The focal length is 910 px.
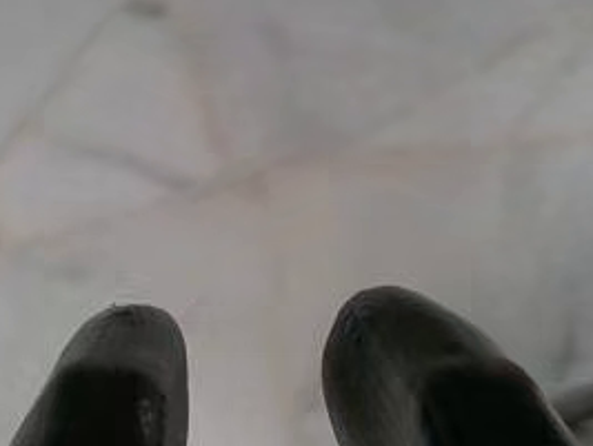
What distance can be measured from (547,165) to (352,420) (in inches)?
26.54

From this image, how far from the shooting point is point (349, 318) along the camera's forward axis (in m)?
0.101

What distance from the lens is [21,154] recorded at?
75.2 centimetres

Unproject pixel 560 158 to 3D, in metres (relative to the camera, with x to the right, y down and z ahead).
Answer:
(0.205, -0.049, 0.737)

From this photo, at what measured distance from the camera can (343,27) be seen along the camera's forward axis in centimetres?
78.1

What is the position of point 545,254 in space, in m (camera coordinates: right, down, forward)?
(0.190, 0.025, 0.720)

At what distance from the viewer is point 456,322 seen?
0.092 m

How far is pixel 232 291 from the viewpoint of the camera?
2.353 ft

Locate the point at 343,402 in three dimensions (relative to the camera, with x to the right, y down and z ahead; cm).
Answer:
(0.5, 1.9, 9.6)

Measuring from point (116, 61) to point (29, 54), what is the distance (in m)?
0.078

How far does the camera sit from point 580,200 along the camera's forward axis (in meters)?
0.728

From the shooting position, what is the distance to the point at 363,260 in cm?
72.1

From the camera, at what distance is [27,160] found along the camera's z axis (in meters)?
0.751

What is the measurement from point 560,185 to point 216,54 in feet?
0.978

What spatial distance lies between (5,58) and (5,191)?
121 mm

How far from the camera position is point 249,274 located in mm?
720
